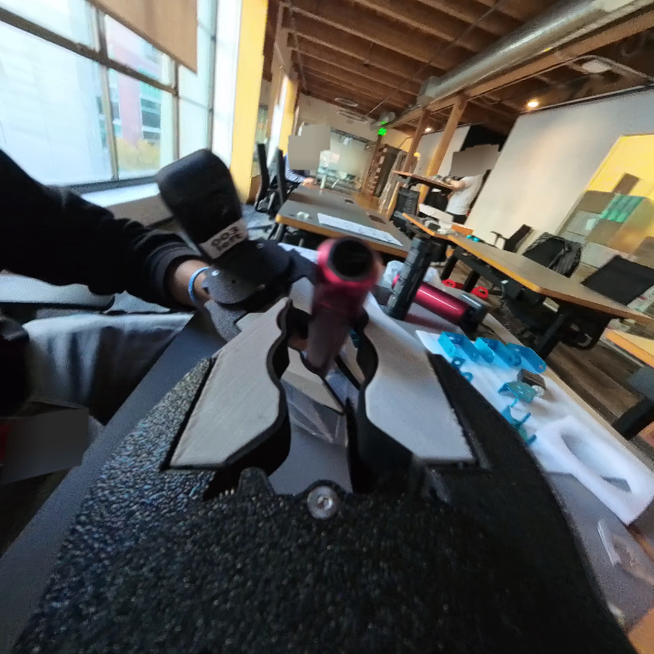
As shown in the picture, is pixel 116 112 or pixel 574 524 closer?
pixel 574 524

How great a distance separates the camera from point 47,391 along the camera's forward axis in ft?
1.459

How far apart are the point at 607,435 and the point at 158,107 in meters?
4.080

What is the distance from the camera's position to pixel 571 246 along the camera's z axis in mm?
3200

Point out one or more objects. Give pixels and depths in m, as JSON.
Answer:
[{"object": "screwdriver", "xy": [332, 318], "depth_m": 0.105}]

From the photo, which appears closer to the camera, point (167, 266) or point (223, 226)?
point (223, 226)

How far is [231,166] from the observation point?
14.522ft

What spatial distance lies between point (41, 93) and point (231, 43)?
313.5cm

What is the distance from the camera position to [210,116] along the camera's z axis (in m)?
4.040

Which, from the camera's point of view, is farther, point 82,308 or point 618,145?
point 618,145

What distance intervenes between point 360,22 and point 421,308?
20.686 ft

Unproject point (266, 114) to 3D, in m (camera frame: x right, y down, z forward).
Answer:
(-1.068, -3.751, 4.845)

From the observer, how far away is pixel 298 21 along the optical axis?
495.3 centimetres

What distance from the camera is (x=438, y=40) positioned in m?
4.607

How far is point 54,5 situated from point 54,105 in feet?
1.673

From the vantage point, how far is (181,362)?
34.7 centimetres

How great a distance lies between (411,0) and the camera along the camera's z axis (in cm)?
404.8

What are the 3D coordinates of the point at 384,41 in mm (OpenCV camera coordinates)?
(976, -4862, 4666)
